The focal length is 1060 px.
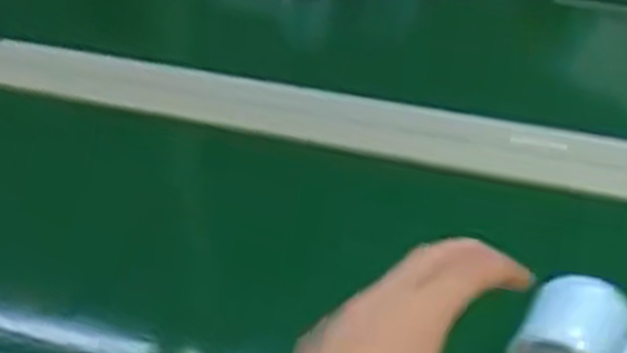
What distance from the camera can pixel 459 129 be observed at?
3.337 feet

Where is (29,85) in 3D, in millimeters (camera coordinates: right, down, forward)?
(-270, -86, 993)

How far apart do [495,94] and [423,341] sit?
978 millimetres

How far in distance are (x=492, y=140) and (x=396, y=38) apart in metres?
0.25

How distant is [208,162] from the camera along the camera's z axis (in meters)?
1.27

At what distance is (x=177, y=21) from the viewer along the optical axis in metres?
1.26

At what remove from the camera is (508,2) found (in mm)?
1241

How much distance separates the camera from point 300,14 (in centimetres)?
108.5

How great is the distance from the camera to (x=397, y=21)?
116.0cm

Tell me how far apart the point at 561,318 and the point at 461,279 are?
0.512 feet

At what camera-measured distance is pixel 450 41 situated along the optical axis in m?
1.20

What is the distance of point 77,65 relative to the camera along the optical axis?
1.02 m

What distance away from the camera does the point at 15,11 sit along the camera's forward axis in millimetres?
1613

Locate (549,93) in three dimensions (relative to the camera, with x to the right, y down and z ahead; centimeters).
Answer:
(30.1, -10.7, 138.0)

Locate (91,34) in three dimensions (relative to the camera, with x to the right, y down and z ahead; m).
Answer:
(-0.332, -0.213, 1.569)
